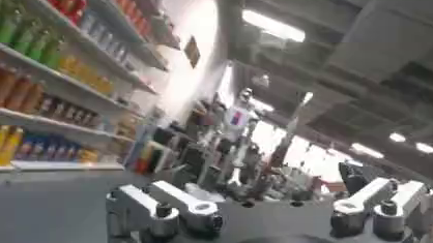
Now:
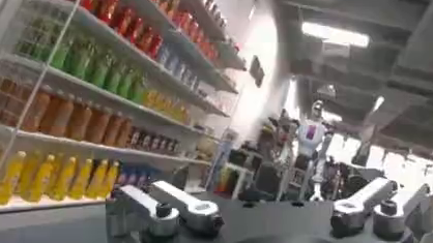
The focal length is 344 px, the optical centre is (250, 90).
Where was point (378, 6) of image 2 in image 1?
[317, 5]
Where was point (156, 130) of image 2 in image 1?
[72, 100]
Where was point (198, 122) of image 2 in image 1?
[122, 96]
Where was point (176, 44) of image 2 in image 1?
[103, 12]
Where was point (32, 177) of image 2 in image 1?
out of view
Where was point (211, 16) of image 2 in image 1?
out of view
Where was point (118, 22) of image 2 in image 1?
out of view
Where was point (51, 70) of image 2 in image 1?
out of view
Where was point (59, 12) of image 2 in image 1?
out of view
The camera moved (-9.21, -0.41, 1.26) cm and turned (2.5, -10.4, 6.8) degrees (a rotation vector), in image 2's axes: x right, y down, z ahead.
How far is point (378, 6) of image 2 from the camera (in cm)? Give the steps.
Same point in image 1: (317, 5)
Lens distortion: small
Without the rotation = (317, 5) rotated by (-2.5, 10.4, -6.8) degrees = (373, 5)
Disparity in x = 373 - 378 = -5 px, too small to triangulate
Depth ≈ 598.5 cm
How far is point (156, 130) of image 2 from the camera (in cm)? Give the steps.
Same point in image 1: (72, 100)
Lens distortion: small
Without the rotation = (72, 100) rotated by (-2.5, 10.4, -6.8) degrees = (148, 130)
Disparity in x = 148 - 156 = -8 px, too small to triangulate
Depth ≈ 340.6 cm
